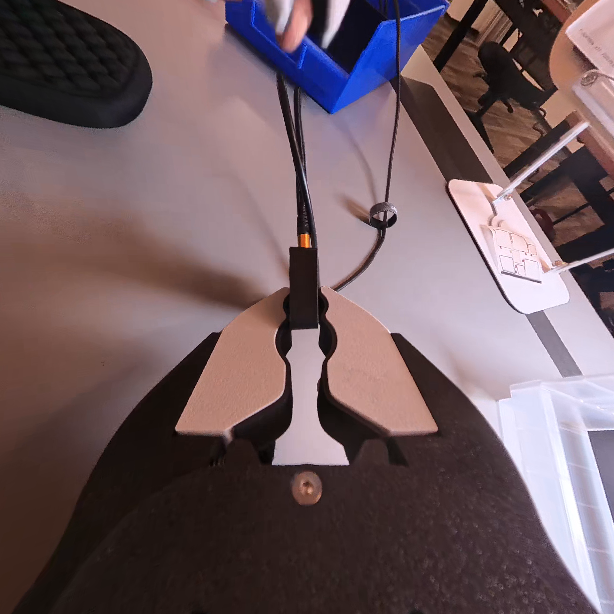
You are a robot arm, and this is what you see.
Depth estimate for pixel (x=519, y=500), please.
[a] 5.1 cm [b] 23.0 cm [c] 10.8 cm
[a] 5.1 cm
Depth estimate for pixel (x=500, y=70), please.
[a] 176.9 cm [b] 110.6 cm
[a] 176.9 cm
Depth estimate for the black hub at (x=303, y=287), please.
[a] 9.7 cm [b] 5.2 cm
[a] 9.7 cm
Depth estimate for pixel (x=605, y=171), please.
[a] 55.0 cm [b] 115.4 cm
[b] 115.4 cm
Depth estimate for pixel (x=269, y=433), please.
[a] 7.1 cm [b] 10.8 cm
[a] 7.1 cm
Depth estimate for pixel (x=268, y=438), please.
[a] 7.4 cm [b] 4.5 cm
[a] 7.4 cm
